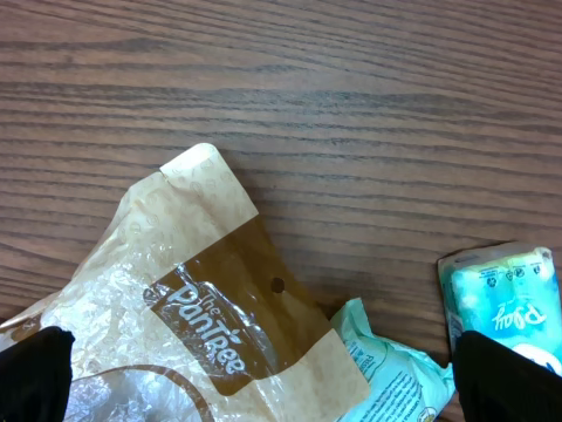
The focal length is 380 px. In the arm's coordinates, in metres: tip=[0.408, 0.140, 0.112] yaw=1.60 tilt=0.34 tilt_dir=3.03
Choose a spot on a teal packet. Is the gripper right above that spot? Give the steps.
Teal packet: at (500, 280)
Where the gripper would land: (263, 268)
Gap right in the image ≈ 0.117 m
Gap up in the image ≈ -0.008 m
Image right, in the arm's axes = (cos(yaw), sin(yaw)) = (cos(1.60), sin(1.60)) = (-0.029, 1.000)
Image up, in the arm's axes = (-sin(yaw), cos(yaw)) = (-1.000, -0.029)
Move = gap right × image right + gap up × image up = 0.117 × (-0.029, 1.000) + (-0.008) × (-1.000, -0.029) = (0.005, 0.117) m
Target = tip + move = (0.408, 0.140) + (0.005, 0.117) = (0.413, 0.257) m
Length of the move = √(0.005² + 0.117²) = 0.117 m
Lined up (within 0.02 m)? 0.117 ≥ 0.02, so no
